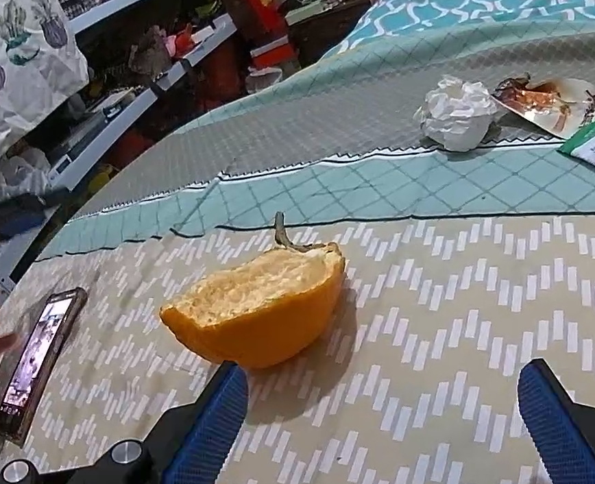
### Tell me how far into the scene the spot at pixel x=83, y=41 sits, measured from the camera.
Options: 255.5cm | 119.2cm
119.2cm

### Is it more than 110cm from the camera to the spot at pixel x=123, y=31?
Options: Yes | No
Yes

### How far into the scene is the spot at pixel x=62, y=120, counting from the camera?
Options: 396.4cm | 116.8cm | 215.2cm
116.8cm

### Estimate the true distance between the spot at pixel x=452, y=73 and the spot at pixel x=123, y=31.
Options: 68.3cm | 33.7cm | 138.4cm | 280.2cm
138.4cm

### i need the depth for the spot at pixel x=579, y=371
Options: 27.4cm | 14.0cm
14.0cm

